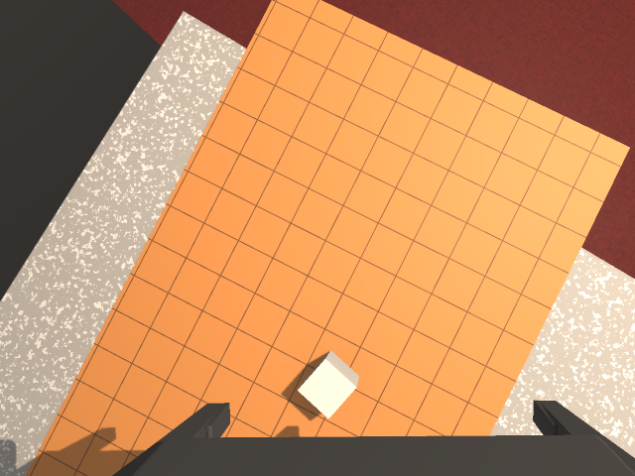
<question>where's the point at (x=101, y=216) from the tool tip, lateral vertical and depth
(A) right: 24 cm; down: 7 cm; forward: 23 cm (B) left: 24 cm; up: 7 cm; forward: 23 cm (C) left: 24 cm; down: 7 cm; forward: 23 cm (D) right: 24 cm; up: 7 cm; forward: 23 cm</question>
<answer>(B) left: 24 cm; up: 7 cm; forward: 23 cm</answer>
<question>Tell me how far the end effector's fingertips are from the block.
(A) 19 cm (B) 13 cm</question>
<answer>(A) 19 cm</answer>
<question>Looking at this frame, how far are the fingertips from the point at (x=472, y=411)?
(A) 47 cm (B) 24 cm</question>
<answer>(B) 24 cm</answer>
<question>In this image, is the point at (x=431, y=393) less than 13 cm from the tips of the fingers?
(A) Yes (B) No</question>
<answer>(B) No</answer>
